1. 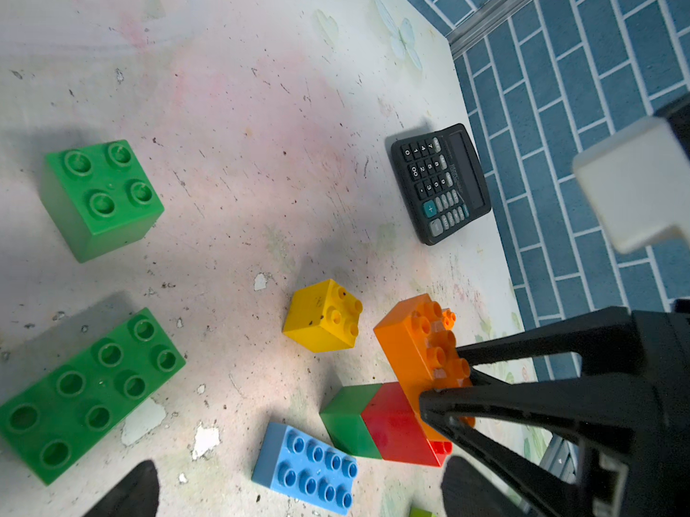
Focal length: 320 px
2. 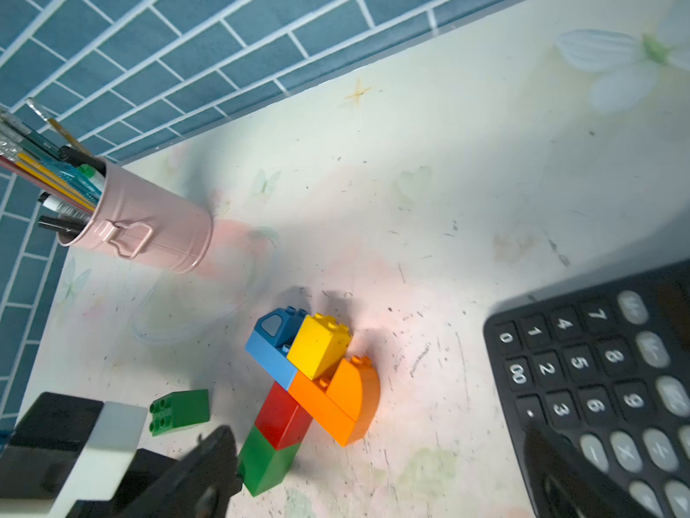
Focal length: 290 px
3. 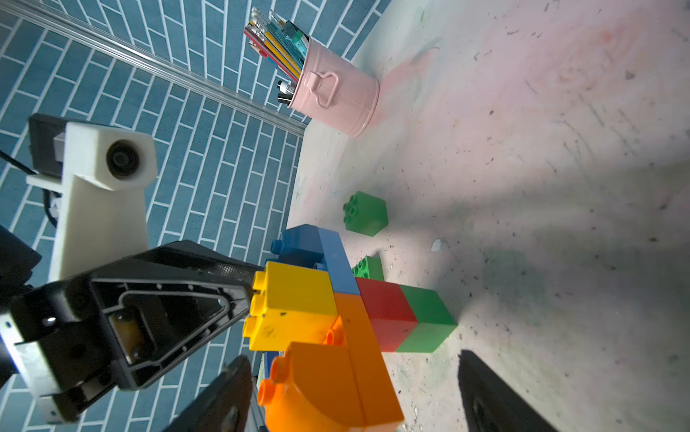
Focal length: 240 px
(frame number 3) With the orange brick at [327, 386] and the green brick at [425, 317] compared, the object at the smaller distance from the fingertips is the orange brick.
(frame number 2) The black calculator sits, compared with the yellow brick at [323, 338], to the right in the photo.
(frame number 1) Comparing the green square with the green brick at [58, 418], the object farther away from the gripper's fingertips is the green square.
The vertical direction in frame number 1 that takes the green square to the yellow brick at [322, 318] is up.
